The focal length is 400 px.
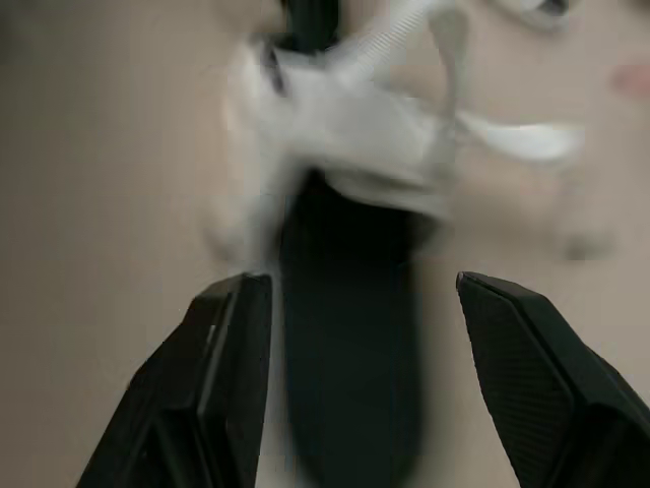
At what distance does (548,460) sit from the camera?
0.209ft

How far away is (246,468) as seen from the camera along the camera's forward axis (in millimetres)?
65

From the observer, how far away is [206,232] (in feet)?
0.591

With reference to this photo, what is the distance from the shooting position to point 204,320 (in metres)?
0.068

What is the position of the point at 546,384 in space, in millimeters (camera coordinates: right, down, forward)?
(36, 22, 63)

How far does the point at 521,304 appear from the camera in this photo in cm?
7.3

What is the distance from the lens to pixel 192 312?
0.231ft

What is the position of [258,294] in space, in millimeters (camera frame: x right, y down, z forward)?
(-14, 10, 82)

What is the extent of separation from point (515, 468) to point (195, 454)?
0.192 feet

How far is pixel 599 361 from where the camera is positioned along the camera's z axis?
63mm

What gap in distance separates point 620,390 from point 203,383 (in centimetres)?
6.2

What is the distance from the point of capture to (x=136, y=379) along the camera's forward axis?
6.0cm

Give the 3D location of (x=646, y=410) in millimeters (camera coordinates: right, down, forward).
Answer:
(47, 24, 57)

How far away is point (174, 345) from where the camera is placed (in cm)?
6.4
